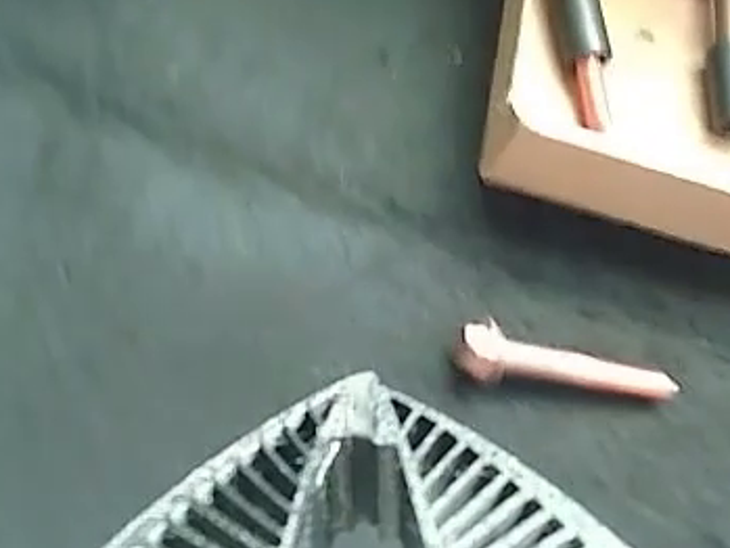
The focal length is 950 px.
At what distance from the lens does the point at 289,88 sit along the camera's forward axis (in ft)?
0.976

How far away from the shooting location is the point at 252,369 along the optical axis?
0.890 ft

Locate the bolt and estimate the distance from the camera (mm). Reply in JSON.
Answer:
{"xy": [561, 367], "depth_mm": 286}

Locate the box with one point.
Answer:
(526,65)

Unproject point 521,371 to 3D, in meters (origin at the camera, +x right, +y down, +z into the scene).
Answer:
(0.047, 0.029, 0.284)

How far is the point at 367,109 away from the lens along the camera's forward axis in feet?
0.997

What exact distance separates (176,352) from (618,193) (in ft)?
0.462

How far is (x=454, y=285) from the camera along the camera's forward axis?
0.969 feet

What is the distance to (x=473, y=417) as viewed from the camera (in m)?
0.285

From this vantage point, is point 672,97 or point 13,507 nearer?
point 13,507

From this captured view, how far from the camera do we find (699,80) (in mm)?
340

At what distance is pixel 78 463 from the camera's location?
253 millimetres

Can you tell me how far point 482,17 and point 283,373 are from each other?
0.144 meters

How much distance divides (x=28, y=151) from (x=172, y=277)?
0.052 meters

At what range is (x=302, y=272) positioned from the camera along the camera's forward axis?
0.929ft

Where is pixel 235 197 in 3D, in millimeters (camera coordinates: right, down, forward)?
(-38, -22, 284)

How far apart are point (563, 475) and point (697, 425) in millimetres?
53
